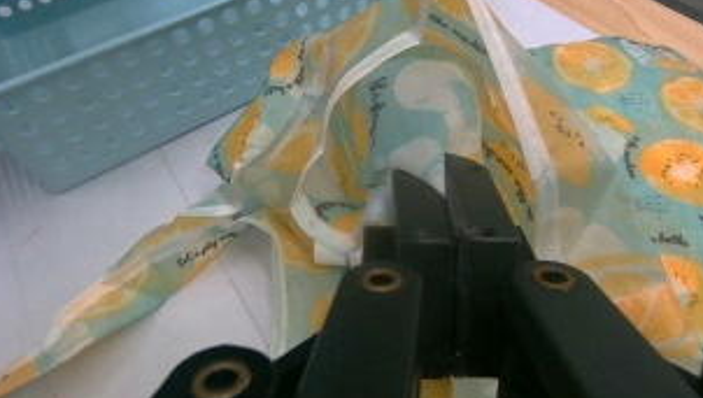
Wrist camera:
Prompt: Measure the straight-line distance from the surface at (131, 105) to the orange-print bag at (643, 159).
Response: roughly 11.5 inches

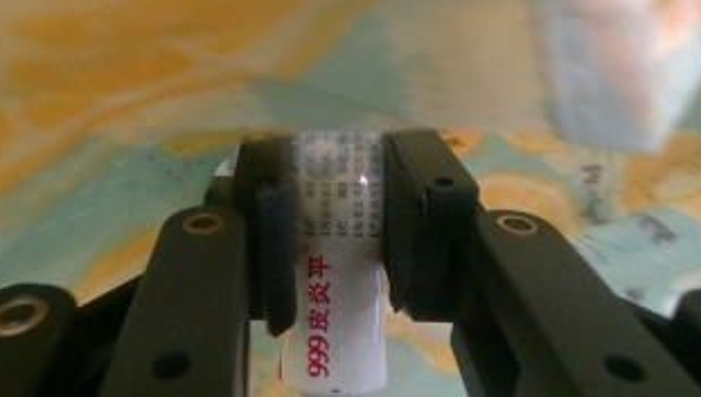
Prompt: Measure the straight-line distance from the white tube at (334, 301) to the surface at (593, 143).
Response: roughly 5.0 inches

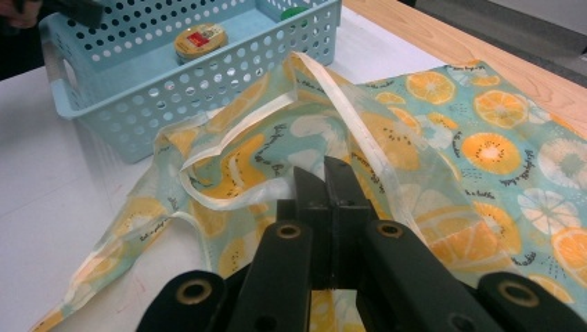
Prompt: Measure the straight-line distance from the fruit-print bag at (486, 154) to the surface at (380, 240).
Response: roughly 10.4 inches

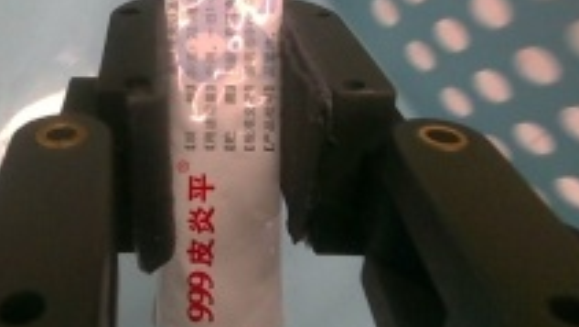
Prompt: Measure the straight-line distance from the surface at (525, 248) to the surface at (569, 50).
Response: roughly 2.8 inches

